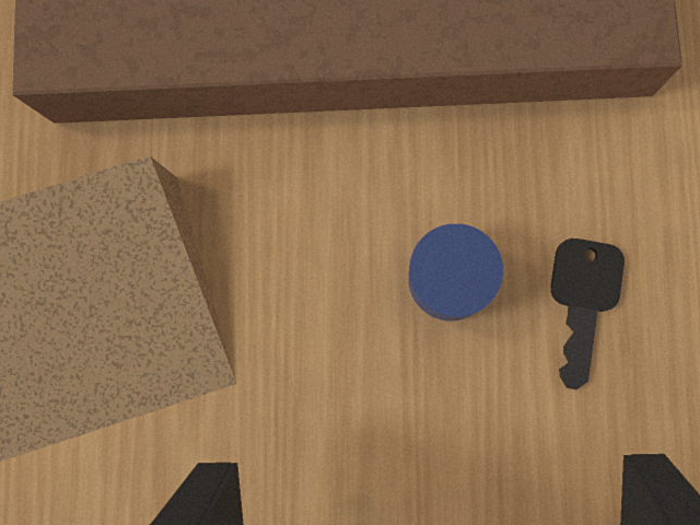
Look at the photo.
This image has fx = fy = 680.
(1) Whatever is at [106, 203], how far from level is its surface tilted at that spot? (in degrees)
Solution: approx. 19°
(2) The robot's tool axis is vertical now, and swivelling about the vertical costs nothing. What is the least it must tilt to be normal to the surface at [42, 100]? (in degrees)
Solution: approx. 90°
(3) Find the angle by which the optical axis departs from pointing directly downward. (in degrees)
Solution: approx. 9°
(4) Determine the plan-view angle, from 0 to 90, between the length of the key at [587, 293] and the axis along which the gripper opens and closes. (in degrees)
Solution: approx. 79°
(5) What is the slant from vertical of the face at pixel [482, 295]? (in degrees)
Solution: approx. 90°
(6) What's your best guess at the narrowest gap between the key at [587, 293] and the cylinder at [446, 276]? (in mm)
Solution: approx. 18 mm
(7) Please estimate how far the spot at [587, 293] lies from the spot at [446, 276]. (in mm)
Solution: approx. 48 mm
